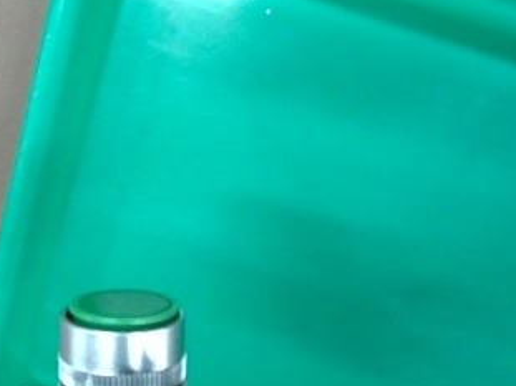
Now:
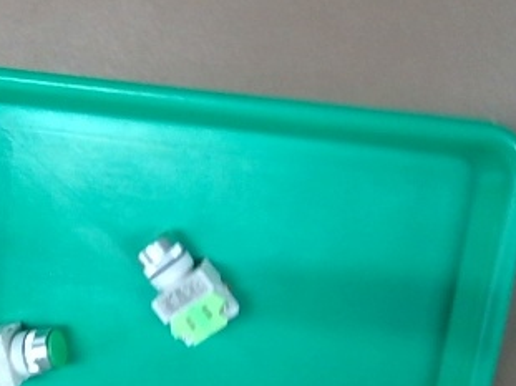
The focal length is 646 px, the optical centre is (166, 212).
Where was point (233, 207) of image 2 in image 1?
[494, 188]
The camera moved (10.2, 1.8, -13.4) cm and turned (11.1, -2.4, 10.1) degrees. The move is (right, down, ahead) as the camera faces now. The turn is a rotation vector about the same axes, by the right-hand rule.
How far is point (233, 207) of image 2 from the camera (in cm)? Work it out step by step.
Same point in image 1: (494, 188)
Lens distortion: small
Corrected for the turn = (494, 188) rotated by (-11.1, 2.4, -10.1) degrees = (531, 253)
Disparity in x = 531 - 233 = 298 px
Pixels from centre = 531 - 166 = 365 px
Depth = (focal length × move right - pixels from centre × move ahead) / disparity = (646 × 10.2 - 365 × (-13.4)) / 298 = (6589.2 - (-4891)) / 298 = 11480.2 / 298 = 38.5 cm
